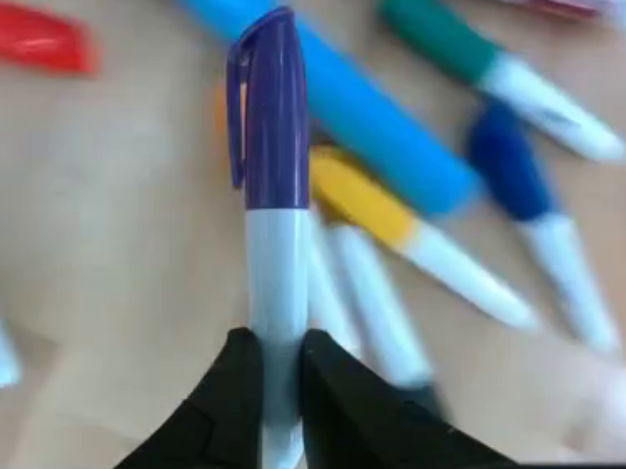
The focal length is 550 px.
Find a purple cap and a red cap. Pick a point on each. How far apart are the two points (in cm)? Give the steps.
Purple cap: pixel (271, 139), depth ≈ 10.2 cm
Red cap: pixel (27, 37), depth ≈ 13.3 cm
Difference across the image ≈ 6.7 cm
Depth difference = 13.3 − 10.2 = 3.1 cm
Total distance = √(difference across the image² + depth difference²) = √(6.7² + 3.1²) = 7.4 cm
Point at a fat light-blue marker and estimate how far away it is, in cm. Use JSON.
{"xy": [376, 131], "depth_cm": 14.2}
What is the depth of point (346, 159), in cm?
15.1
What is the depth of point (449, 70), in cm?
15.5
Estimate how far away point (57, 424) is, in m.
0.15
